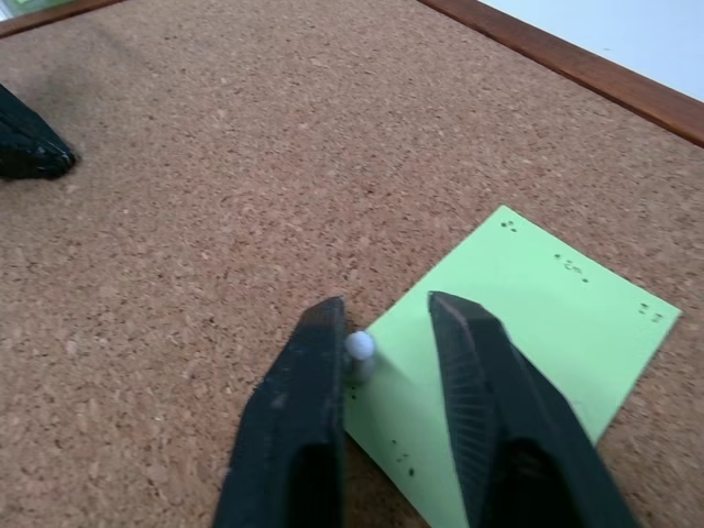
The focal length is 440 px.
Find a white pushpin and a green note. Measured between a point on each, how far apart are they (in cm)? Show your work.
White pushpin: at (360, 347), depth: about 10.0 cm
Green note: at (587, 327), depth: about 10.3 cm
Difference across the image: about 5.5 cm
Depth difference = 10.3 - 10.0 = 0.3 cm
Distance = sqrt(difference across the image^2 + depth difference^2) = sqrt(5.5^2 + 0.3^2) = 5.5 cm
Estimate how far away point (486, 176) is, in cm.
13.7
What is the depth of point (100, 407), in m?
0.101
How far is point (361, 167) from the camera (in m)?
0.145
